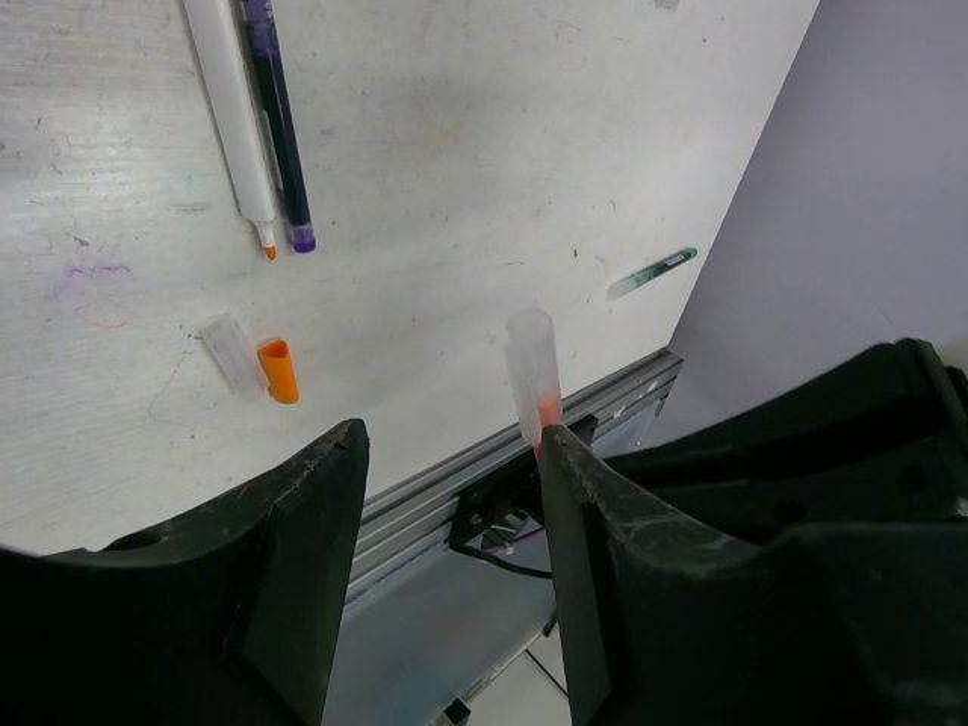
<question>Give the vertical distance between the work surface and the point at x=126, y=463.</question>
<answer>0.0cm</answer>
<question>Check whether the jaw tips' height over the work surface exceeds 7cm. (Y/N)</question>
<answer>Y</answer>
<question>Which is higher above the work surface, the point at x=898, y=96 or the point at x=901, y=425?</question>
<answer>the point at x=901, y=425</answer>
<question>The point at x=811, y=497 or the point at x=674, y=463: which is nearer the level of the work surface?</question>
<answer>the point at x=674, y=463</answer>
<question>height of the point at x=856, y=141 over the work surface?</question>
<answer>7.1cm</answer>
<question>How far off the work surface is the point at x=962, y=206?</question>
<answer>17.3cm</answer>
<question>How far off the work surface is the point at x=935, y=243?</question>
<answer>17.2cm</answer>
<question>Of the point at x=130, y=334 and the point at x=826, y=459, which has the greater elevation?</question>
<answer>the point at x=826, y=459</answer>
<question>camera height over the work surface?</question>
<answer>20.4cm</answer>
